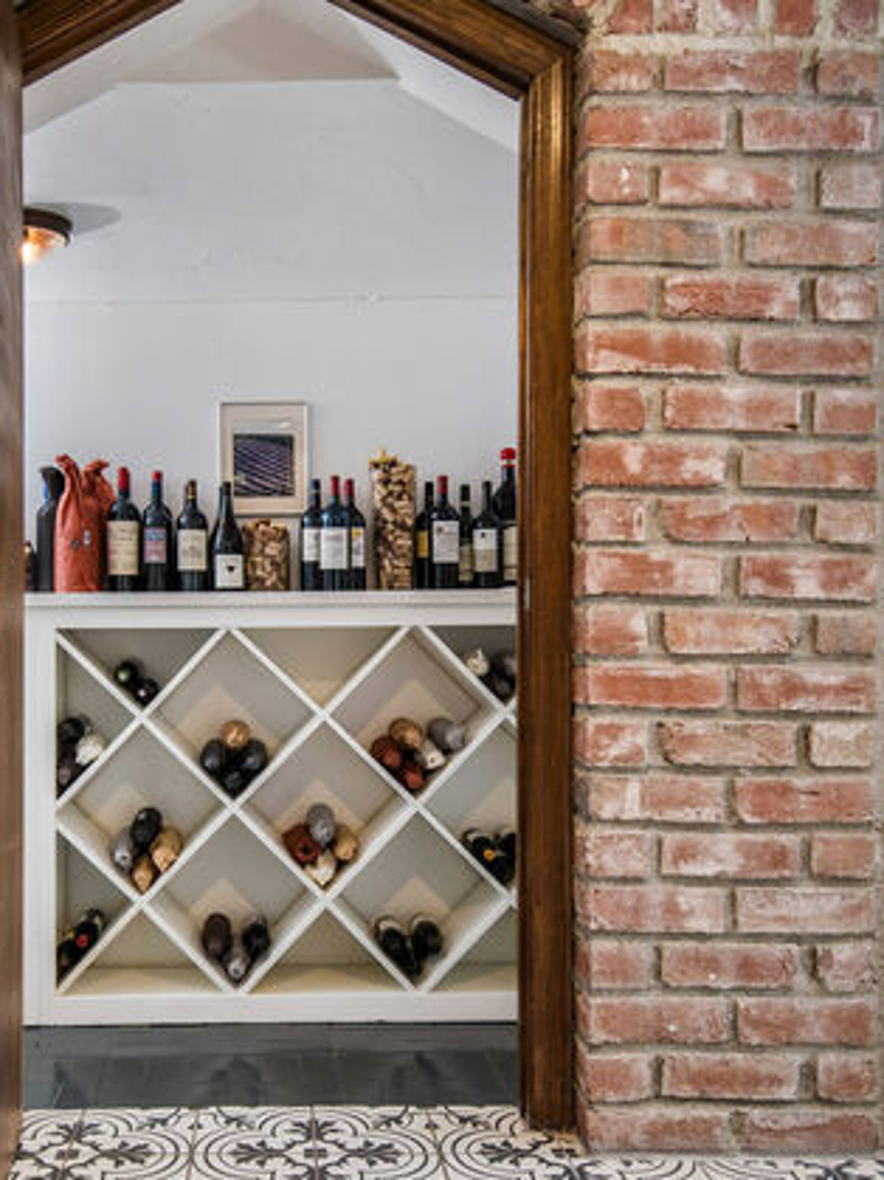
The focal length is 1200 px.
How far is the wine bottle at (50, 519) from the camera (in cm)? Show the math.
Edges: (53, 464), (41, 592)
Actual size ≈ 33.5 cm
Apparent size = sqrt((53 - 41)^2 + (592 - 464)^2) = 129 px
Distance from the camera = focal length * actual size / apparent size = 1200 * 33.5 / 129 = 311.6 cm
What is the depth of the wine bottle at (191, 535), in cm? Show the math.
Edges: (192, 479), (191, 592)
Actual size ≈ 28.3 cm
Apparent size = sqrt((192 - 191)^2 + (592 - 479)^2) = 113 px
Distance from the camera = focal length * actual size / apparent size = 1200 * 28.3 / 113 = 300.5 cm
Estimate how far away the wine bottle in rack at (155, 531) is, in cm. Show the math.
Edges: (158, 470), (158, 592)
Actual size ≈ 31.1 cm
Apparent size = 592 - 470 = 122 px
Distance from the camera = focal length * actual size / apparent size = 1200 * 31.1 / 122 = 305.9 cm
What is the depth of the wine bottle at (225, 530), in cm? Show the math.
Edges: (228, 482), (227, 592)
Actual size ≈ 28.3 cm
Apparent size = sqrt((228 - 227)^2 + (592 - 482)^2) = 110 px
Distance from the camera = focal length * actual size / apparent size = 1200 * 28.3 / 110 = 308.7 cm
